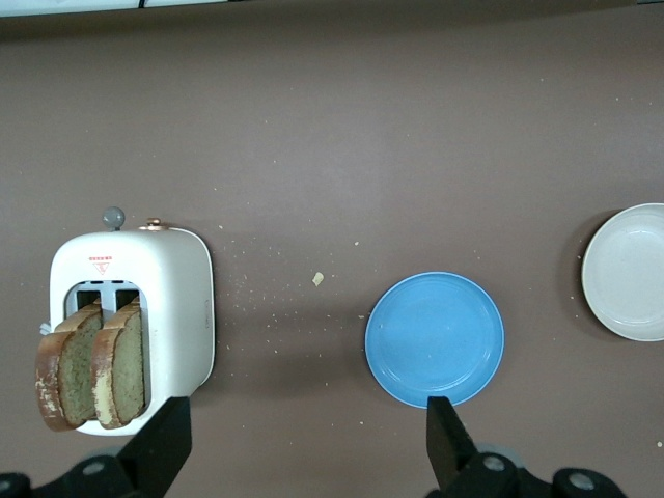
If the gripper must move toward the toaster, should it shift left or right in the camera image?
left
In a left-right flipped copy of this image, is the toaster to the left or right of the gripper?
right
